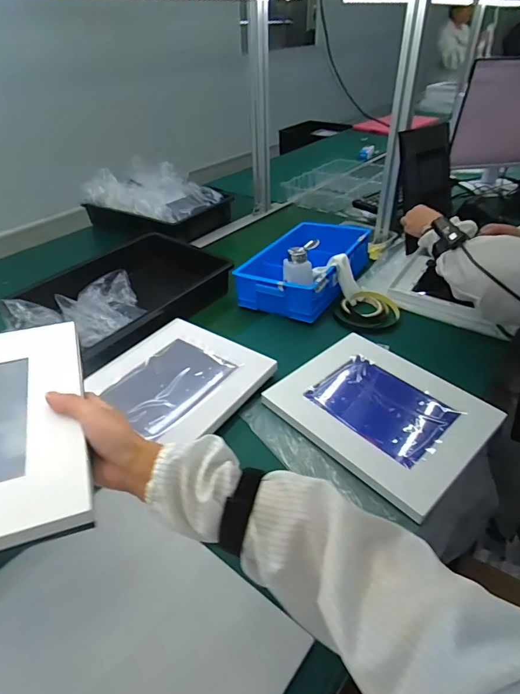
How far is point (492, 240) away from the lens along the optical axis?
737 mm

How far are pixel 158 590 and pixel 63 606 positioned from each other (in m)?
0.091

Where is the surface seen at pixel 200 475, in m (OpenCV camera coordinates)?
(-0.052, 0.113, 0.364)

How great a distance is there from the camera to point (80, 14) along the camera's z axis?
1.140 m

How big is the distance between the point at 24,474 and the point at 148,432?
0.919 ft

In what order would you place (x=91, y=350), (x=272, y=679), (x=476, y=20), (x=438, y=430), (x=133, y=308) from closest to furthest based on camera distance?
(x=272, y=679)
(x=438, y=430)
(x=91, y=350)
(x=133, y=308)
(x=476, y=20)

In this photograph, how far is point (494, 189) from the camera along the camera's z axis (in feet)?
4.519

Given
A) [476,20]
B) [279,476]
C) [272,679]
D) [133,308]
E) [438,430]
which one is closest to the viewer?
[279,476]

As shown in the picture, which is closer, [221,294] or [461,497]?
[461,497]

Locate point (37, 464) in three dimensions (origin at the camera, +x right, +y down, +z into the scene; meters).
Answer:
(-0.195, 0.103, 0.363)

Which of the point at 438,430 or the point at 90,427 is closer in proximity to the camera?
the point at 90,427

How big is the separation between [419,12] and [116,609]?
1.138 m

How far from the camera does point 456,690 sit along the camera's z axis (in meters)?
0.226

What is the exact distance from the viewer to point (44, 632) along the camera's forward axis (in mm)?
391

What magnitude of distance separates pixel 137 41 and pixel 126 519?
4.381 feet

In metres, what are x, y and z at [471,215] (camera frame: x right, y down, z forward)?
(0.633, -0.393, 1.243)

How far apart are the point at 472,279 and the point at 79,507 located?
0.709 m

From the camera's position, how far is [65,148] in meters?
1.389

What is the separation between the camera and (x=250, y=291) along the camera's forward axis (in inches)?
35.12

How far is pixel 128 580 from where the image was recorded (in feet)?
1.420

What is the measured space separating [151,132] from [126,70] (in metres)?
0.180

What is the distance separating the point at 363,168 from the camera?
157.2 cm

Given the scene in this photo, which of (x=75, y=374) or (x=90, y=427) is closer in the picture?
(x=90, y=427)
